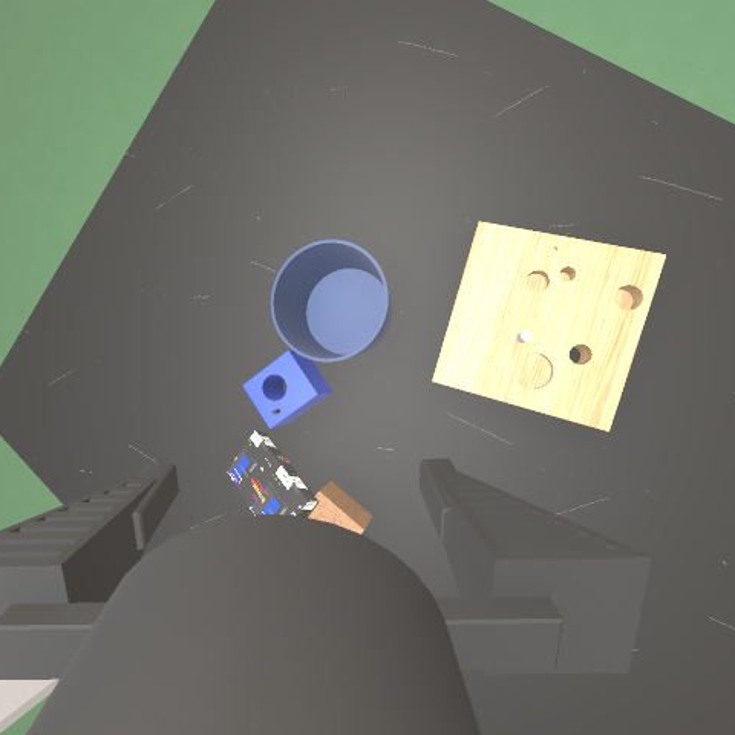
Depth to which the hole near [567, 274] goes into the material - 2.7 cm
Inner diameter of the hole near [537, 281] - 2.2 cm
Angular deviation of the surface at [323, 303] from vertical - 90 degrees
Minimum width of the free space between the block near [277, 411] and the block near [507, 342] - 12.3 cm
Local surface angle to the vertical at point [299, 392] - 90 degrees
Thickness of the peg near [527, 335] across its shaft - 1.1 cm
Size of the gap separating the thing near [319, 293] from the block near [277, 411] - 1.0 cm
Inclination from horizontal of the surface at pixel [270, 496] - 26 degrees
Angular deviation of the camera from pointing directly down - 11 degrees
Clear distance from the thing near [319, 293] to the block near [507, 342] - 6.2 cm
